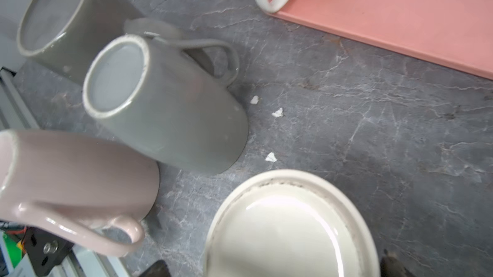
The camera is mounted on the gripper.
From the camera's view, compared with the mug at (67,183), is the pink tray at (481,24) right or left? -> right
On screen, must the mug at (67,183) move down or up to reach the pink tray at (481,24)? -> up
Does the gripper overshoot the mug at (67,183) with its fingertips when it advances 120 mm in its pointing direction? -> yes
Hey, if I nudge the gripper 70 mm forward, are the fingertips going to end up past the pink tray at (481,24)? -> no
